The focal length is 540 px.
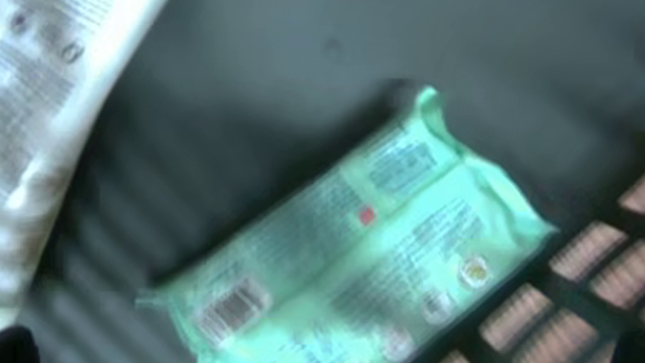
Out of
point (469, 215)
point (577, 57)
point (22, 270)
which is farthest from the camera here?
point (577, 57)

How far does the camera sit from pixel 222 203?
8.21 inches

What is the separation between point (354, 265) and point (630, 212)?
0.104 metres

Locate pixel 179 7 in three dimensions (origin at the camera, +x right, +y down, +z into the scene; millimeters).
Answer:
(-54, -65, 199)

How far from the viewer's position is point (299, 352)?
196mm

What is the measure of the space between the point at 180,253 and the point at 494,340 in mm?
121

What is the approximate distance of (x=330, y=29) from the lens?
0.683 feet

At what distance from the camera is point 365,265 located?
0.196m

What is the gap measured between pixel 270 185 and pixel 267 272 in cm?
3.4

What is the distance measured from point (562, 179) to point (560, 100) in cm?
3.2

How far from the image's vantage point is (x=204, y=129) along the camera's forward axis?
0.205 m

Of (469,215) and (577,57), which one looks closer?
(469,215)

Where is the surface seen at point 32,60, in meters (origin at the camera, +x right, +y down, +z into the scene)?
(-0.088, -0.037, 0.161)

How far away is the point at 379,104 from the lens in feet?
0.697

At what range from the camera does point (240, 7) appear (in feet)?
0.665

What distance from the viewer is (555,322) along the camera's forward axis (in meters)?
0.185

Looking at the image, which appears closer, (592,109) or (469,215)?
(469,215)

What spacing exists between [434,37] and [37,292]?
0.181 meters

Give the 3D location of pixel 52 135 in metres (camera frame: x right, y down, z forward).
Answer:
(-0.084, -0.014, 0.166)

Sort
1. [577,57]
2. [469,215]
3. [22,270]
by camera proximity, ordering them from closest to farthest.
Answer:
[22,270]
[469,215]
[577,57]

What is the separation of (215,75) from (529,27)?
0.416ft

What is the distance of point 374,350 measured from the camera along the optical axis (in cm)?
19.9
